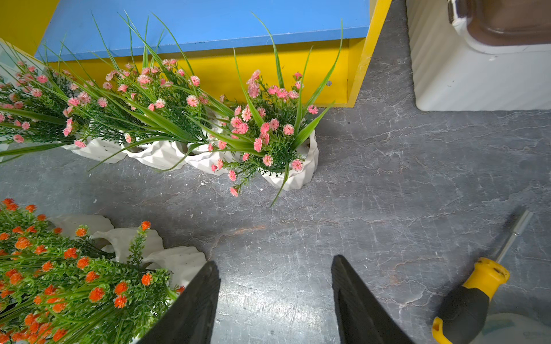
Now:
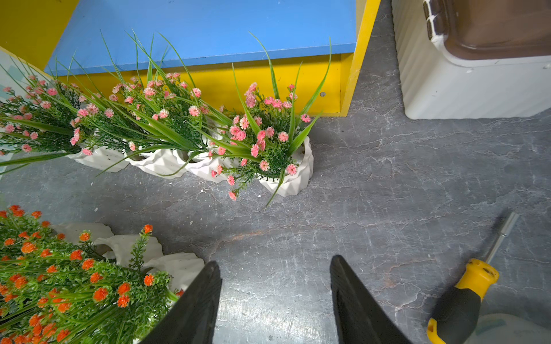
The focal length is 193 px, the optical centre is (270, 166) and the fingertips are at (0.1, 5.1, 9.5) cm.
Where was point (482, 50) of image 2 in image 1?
[510, 34]
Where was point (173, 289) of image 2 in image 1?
[174, 285]
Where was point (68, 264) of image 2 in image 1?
[64, 260]
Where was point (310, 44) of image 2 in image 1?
[319, 27]
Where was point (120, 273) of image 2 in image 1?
[118, 271]
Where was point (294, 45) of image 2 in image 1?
[301, 29]
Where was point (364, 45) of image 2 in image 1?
[378, 29]
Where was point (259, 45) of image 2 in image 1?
[263, 28]
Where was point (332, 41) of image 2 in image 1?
[344, 25]
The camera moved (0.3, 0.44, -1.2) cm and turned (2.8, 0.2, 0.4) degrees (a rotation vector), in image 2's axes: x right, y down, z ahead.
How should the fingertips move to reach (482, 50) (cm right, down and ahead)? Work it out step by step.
Match in image 1: (510, 34)
Lens distortion: small
Corrected for the turn = (510, 34) rotated by (-2.8, -0.2, -0.4) degrees = (500, 46)
Shift in x = 500 - 482 = 18 px
Pixels from centre = 500 - 270 = 230 px
Depth = (focal length × move right - pixels from centre × move ahead) / shift = (193 × 0.3 - 230 × (-1.2)) / 18 = (57.9 - (-276)) / 18 = 333.9 / 18 = 18.5 cm
Right of the camera ≈ 20.4 cm
Down from the camera ≈ -10.4 cm
From the fingertips = (right, down, depth) - fingertips = (20.4, -10.4, 18.5) - (0.1, 5.1, 9.5) = (20.3, -15.5, 9.0) cm
Would the fingertips close on that exact spot? no
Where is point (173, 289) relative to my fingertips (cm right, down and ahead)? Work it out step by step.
Match in image 1: (174, 285)
Lens distortion: small
Corrected for the turn = (174, 285) rotated by (-2.8, -0.2, -0.4) degrees = (171, 299)
Shift in y = 299 - 289 = 10 px
Pixels from centre = 299 - 166 = 133 px
Depth = (focal length × move down - pixels from centre × move ahead) / shift = (193 × 0.44 - 133 × (-1.2)) / 10 = (84.92 - (-159.6)) / 10 = 244.52 / 10 = 24.5 cm
Right of the camera ≈ -12.3 cm
Down from the camera ≈ 14.6 cm
From the fingertips = (right, down, depth) - fingertips = (-12.3, 14.6, 24.5) - (0.1, 5.1, 9.5) = (-12.4, 9.5, 15.0) cm
Would the fingertips close on that exact spot? no
